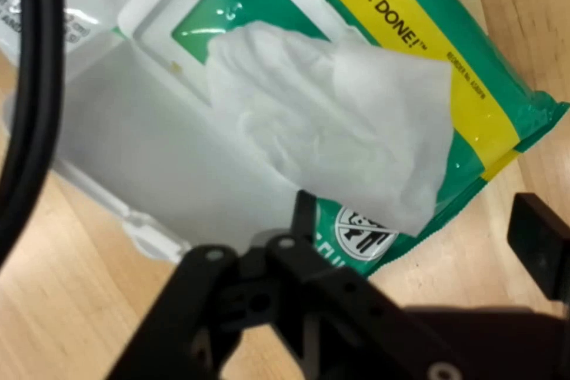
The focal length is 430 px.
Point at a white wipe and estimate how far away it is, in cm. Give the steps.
Position in the image: (326, 121)
Endpoints: (208, 76), (448, 155)
Span in the image = sqrt((448 - 208)^2 + (155 - 76)^2) = 253 px
True span ≈ 8.5 cm
Distance = focal length * true span / span in the image = 430 * 8.5 / 253 = 14.4 cm
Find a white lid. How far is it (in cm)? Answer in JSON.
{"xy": [167, 145], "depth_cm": 15.4}
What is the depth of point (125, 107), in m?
0.146
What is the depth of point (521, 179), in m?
0.258
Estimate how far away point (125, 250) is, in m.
0.239
